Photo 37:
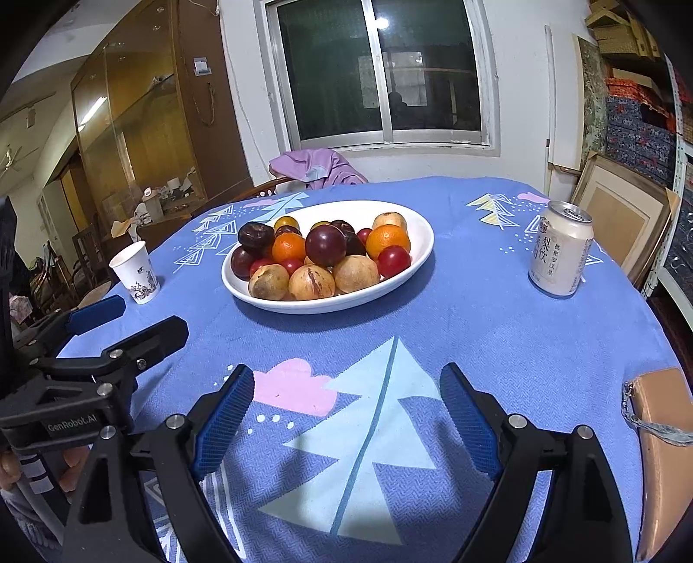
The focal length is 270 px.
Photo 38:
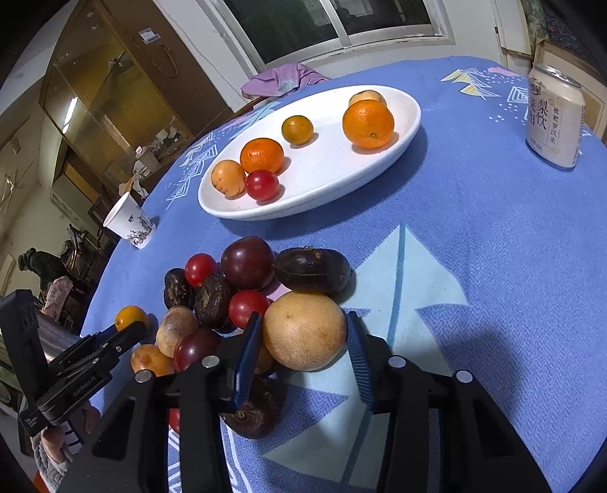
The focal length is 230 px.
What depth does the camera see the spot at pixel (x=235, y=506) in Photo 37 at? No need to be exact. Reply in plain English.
Maybe 0.12 metres.
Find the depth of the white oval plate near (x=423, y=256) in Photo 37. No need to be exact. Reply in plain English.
Looks like 0.25 metres.
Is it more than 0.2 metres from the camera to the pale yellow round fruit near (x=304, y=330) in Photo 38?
no
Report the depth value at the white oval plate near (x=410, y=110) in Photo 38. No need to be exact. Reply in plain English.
That's 0.17 metres.
